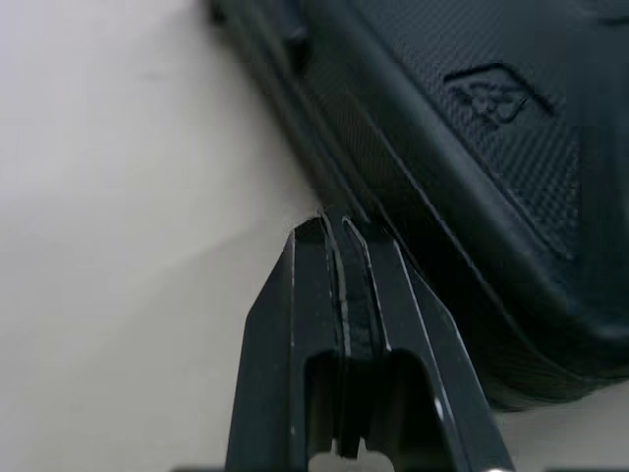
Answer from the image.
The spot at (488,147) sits 7.5 cm from the camera.
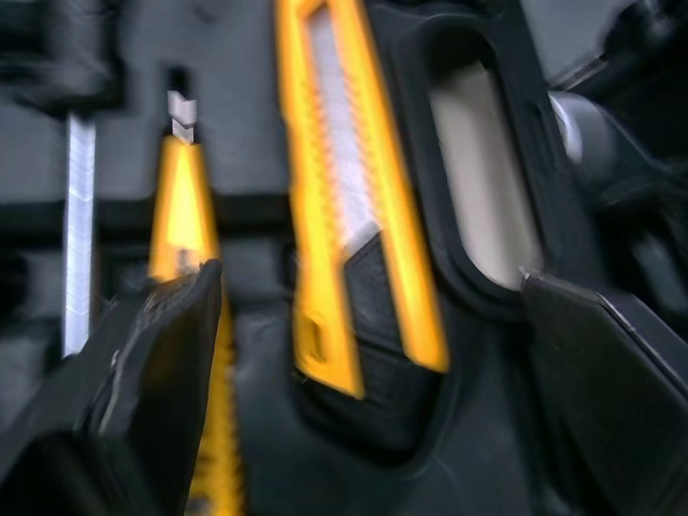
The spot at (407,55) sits 13.4 cm from the camera.
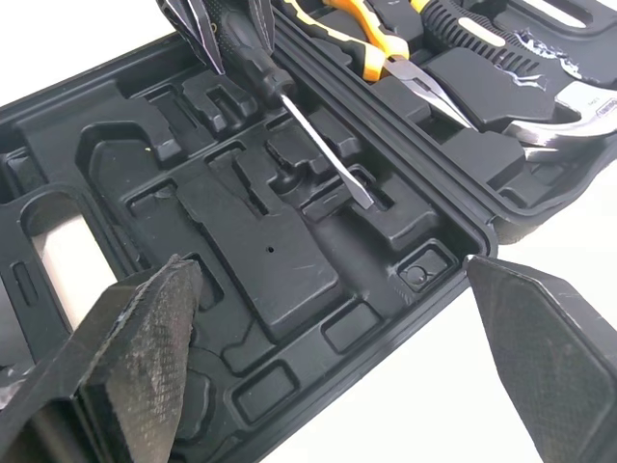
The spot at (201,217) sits 18.5 cm from the camera.
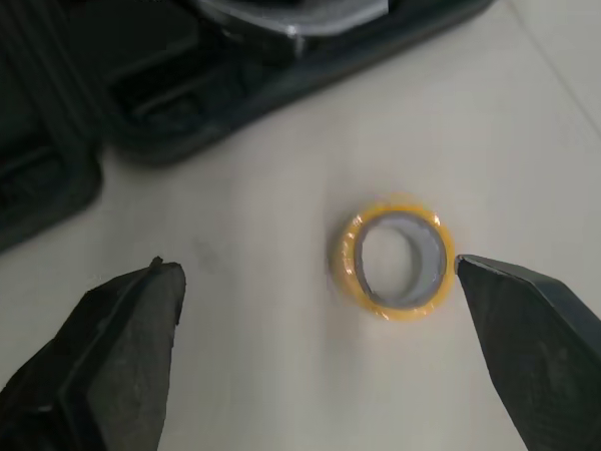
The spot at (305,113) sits 18.2 cm from the camera.
